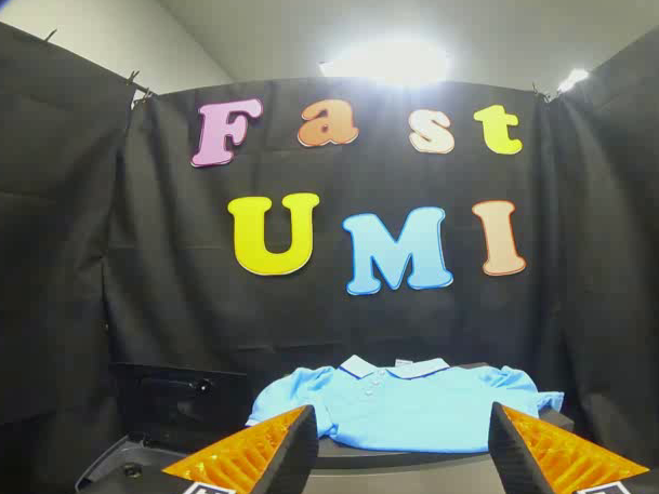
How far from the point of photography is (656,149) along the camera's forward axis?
0.667 m

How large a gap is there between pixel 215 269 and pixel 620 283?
4.421ft

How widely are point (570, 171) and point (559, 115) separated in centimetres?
32.2

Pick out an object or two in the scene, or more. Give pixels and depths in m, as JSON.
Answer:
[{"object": "light blue polo shirt", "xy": [403, 404], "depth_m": 0.430}, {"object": "dark panel", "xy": [178, 401], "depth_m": 0.622}]

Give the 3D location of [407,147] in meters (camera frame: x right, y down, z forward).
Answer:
(0.281, -0.441, 1.288)

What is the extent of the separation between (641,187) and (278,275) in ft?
4.093

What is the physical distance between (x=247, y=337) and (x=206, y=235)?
1.471 feet

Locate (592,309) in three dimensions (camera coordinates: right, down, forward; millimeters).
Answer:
(815, 219, 874)

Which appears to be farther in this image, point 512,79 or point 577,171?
point 512,79

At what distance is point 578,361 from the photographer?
34.84 inches

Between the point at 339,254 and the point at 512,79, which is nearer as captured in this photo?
the point at 339,254

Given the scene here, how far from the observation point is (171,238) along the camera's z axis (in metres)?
1.245

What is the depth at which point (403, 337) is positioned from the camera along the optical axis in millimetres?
1158

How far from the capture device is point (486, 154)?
1242mm

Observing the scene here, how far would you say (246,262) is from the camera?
4.150 feet

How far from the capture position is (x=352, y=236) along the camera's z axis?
4.118 ft

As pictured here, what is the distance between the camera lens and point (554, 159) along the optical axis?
1154mm
